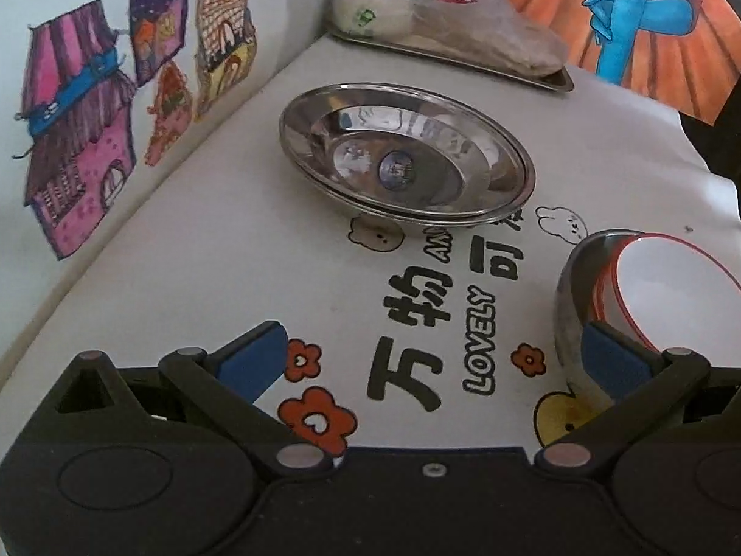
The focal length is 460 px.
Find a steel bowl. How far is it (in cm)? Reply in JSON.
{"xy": [410, 154], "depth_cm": 31.6}
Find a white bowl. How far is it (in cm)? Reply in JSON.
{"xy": [660, 289], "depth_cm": 19.3}
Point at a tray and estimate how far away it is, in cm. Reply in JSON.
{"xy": [559, 83], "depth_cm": 52.5}
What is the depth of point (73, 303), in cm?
16.0
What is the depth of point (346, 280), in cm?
22.5
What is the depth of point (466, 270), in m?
0.26
